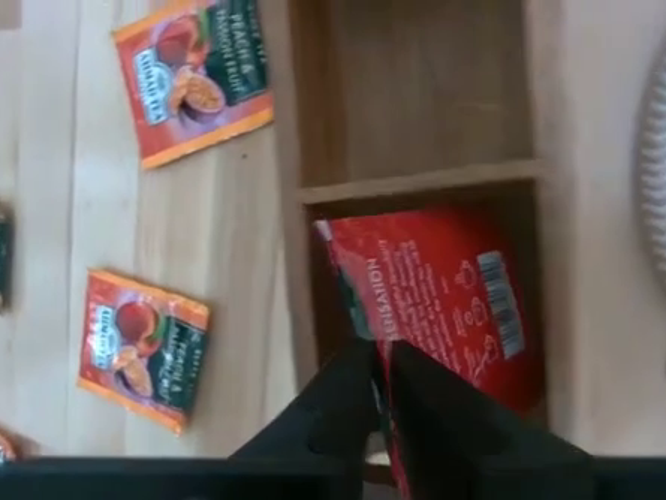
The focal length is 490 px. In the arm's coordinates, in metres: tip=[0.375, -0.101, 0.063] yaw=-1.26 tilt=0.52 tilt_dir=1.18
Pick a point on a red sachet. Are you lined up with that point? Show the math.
Red sachet: pixel (437, 321)
Going straight down, the gripper lands at: (437, 319)
Gap right in the picture ≈ 0.011 m
Gap up in the picture ≈ 0.007 m
Picture right, in the arm's axes = (cos(yaw), sin(yaw)) = (cos(-1.26), sin(-1.26)) = (0.306, -0.952)
Picture up, in the arm's axes = (-sin(yaw), cos(yaw)) = (0.952, 0.306)
Move = gap right · picture right + gap up · picture up = 0.011 · (0.306, -0.952) + 0.007 · (0.952, 0.306) = (0.010, -0.008) m
New position = tip + move = (0.375, -0.101) + (0.010, -0.008) = (0.385, -0.109) m
Distance to move = √(0.010² + (-0.008)²) = 0.013 m
Lined up (within 0.02 m)? 0.013 < 0.02, so yes
